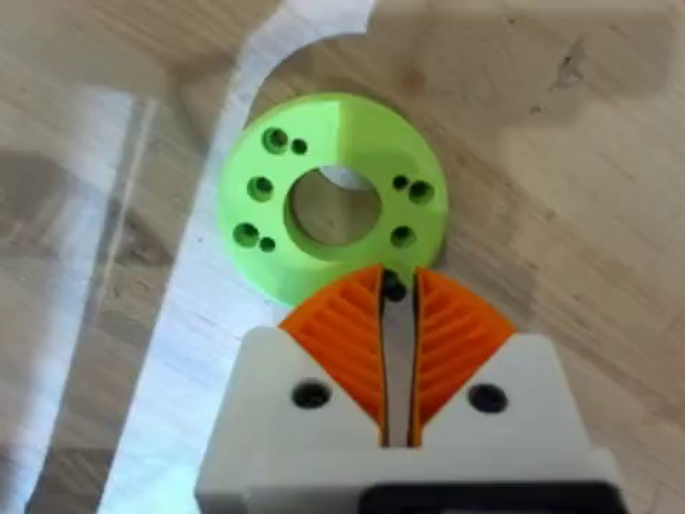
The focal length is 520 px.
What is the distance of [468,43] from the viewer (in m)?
0.197

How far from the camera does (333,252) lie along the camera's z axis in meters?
0.202

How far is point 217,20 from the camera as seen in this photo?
19.8 centimetres

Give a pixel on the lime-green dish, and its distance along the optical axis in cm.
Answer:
(333, 193), 21.7 cm

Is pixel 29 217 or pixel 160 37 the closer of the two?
pixel 160 37

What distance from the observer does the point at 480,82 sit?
0.202m

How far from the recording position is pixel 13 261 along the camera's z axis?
0.234m

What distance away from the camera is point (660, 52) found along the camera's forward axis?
0.195 m

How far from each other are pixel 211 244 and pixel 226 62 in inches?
2.95

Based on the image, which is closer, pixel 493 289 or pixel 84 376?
pixel 493 289

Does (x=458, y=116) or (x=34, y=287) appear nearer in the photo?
(x=458, y=116)

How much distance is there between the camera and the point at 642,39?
0.194 metres

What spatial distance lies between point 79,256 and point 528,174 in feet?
0.635

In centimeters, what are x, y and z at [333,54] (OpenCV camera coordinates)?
(-0.3, -7.8, 20.1)

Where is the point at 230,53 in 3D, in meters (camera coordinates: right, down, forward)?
(-0.042, -0.078, 0.202)

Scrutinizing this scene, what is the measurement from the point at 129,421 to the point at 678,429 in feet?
0.893

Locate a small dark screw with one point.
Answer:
(390,290)

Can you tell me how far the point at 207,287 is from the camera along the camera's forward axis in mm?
235

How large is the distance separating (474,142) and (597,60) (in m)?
0.057
